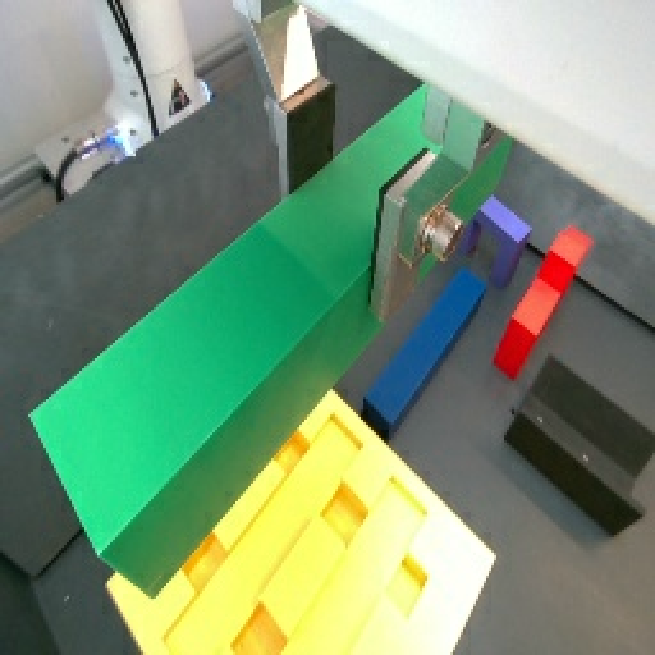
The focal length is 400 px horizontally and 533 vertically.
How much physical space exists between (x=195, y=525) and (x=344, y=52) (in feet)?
1.867

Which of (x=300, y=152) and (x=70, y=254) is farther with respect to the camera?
(x=70, y=254)

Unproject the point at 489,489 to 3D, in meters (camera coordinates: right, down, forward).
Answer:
(0.177, 0.125, 0.415)

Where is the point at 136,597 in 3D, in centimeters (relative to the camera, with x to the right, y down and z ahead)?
(-14.7, 16.2, 32.0)

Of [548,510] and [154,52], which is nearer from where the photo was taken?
[548,510]

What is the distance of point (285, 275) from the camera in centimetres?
14.8

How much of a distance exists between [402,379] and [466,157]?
33.1 cm

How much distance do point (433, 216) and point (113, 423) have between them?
0.347 ft

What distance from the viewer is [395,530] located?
355 millimetres

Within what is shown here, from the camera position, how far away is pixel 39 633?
0.339 metres

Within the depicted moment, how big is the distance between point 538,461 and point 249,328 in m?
0.392

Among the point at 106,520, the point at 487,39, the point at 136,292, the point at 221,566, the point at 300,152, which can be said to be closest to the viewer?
the point at 487,39

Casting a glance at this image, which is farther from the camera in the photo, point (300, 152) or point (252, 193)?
point (252, 193)

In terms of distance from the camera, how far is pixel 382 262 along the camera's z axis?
0.140 m

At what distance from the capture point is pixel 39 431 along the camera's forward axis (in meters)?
0.116

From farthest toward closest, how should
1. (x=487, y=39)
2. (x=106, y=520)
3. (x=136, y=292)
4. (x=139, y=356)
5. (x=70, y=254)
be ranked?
1. (x=136, y=292)
2. (x=70, y=254)
3. (x=139, y=356)
4. (x=106, y=520)
5. (x=487, y=39)

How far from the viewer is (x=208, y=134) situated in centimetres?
45.7

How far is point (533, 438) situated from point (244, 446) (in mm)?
370

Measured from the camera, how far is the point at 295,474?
380 millimetres

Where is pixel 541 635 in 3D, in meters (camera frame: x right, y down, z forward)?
(0.198, 0.205, 0.354)

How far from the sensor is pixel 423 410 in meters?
0.458

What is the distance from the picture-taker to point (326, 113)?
163 mm

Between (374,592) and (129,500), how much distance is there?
27.6 cm
